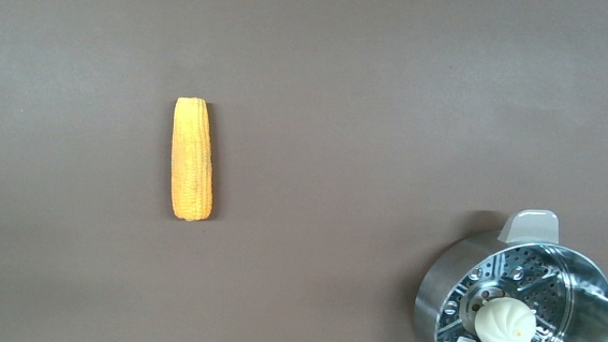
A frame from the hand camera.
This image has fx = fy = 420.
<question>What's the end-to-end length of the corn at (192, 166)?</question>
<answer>~15.1cm</answer>
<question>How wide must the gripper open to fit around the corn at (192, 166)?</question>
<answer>~4.7cm</answer>
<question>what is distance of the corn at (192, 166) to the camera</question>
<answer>~51.1cm</answer>
